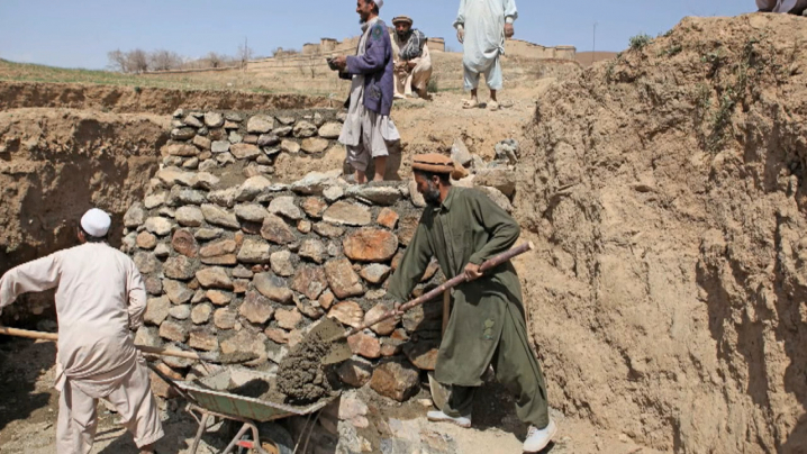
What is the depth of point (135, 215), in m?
5.43
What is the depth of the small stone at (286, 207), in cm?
469.9
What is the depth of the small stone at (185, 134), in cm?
583.2
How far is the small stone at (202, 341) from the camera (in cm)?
501.2
